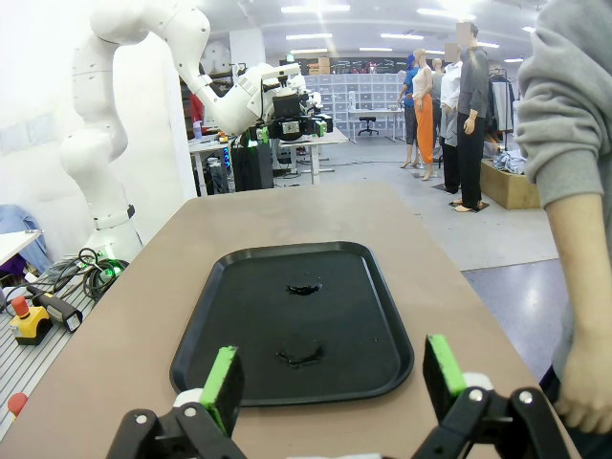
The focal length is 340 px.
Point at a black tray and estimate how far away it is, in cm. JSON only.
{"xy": [345, 327], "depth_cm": 41.0}
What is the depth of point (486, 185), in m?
3.396
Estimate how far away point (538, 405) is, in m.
0.077
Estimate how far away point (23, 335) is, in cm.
53.4
